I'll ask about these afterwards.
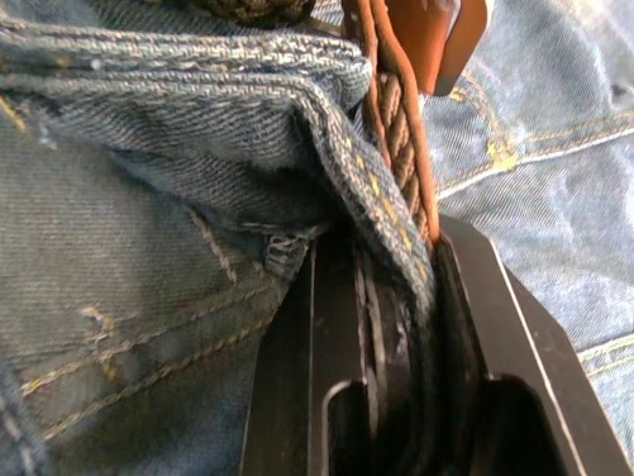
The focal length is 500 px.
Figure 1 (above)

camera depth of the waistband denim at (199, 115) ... 67 millimeters.
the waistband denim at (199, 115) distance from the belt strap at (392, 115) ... 29 millimeters.
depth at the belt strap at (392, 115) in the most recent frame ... 77 millimeters.
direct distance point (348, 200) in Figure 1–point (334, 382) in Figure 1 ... 25 millimeters.
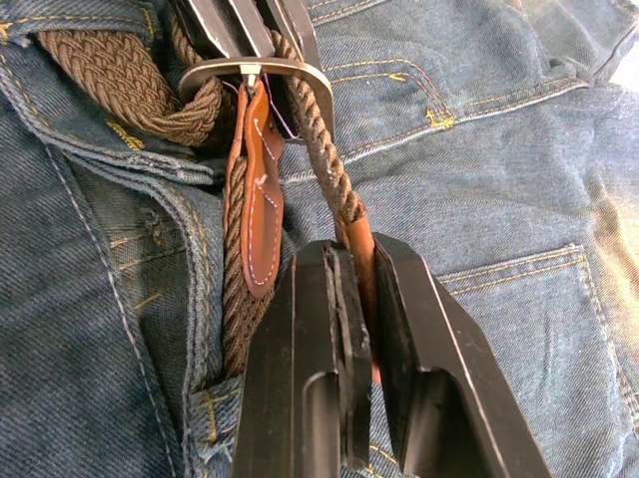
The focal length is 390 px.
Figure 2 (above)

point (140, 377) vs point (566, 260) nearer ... Point (140, 377).
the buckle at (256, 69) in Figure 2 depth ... 99 millimeters.
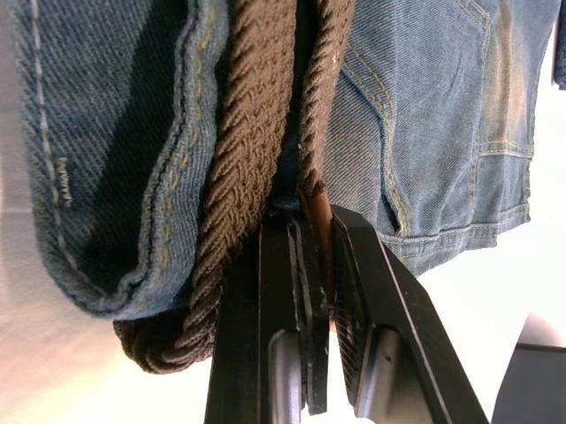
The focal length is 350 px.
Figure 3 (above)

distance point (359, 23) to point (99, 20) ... 93 millimeters.
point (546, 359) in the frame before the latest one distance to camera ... 194 millimeters.
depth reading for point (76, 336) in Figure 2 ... 106 millimeters.
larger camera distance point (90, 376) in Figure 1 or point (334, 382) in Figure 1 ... Point (90, 376) in Figure 1.
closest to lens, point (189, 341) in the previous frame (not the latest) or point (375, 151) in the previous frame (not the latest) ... Point (189, 341) in the previous frame (not the latest).
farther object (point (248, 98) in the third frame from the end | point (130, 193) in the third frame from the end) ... Point (130, 193) in the third frame from the end.
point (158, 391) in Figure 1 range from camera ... 92 millimeters.
